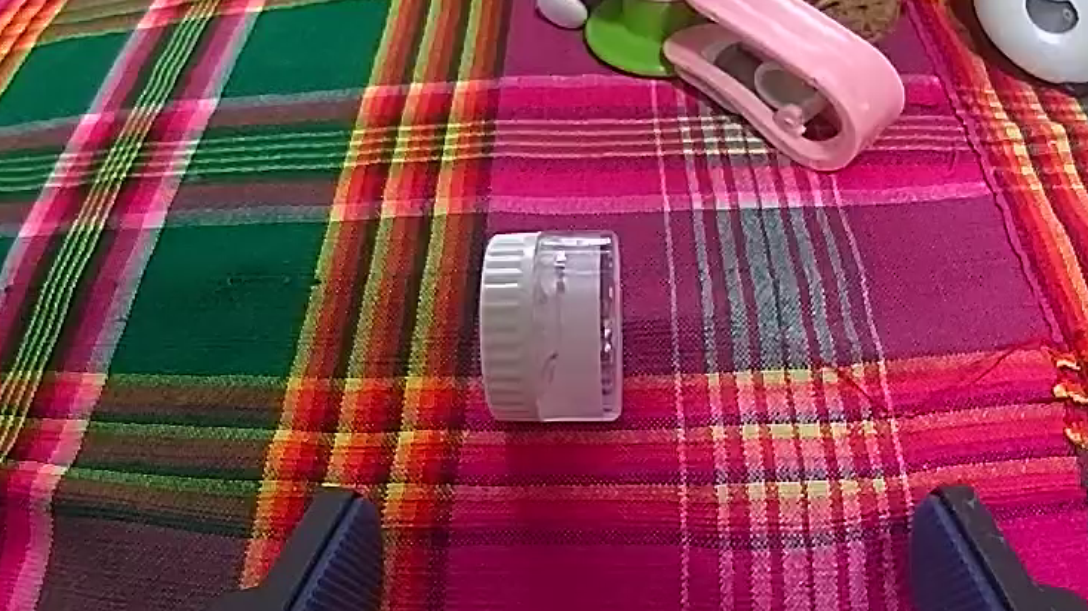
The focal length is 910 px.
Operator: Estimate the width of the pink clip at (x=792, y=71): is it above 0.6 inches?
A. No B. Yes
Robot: B
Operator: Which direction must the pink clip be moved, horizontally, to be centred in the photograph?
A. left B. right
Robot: A
